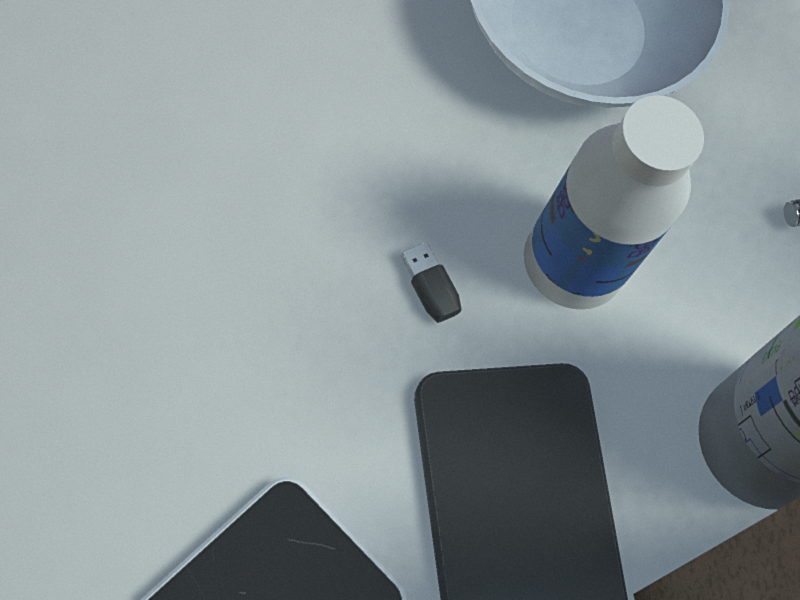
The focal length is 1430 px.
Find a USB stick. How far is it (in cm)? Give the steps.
Position in the image: (431, 283)
Edge pixels: (412, 247), (450, 317)
Apparent span = sqrt((450 - 412)**2 + (317 - 247)**2) = 80 px
Physical span ~ 3.5 cm
Distance from the camera = focal length * physical span / apparent span = 1430 * 3.5 / 80 = 62.6 cm
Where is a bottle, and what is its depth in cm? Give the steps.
Position in the image: (614, 203)
Edge pixels: (569, 165), (661, 237)
Apparent span = sqrt((661 - 569)**2 + (237 - 165)**2) = 117 px
Physical span ~ 4.4 cm
Distance from the camera = focal length * physical span / apparent span = 1430 * 4.4 / 117 = 53.8 cm
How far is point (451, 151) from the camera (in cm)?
62.6
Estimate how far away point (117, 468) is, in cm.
55.1
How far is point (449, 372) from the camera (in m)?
0.580
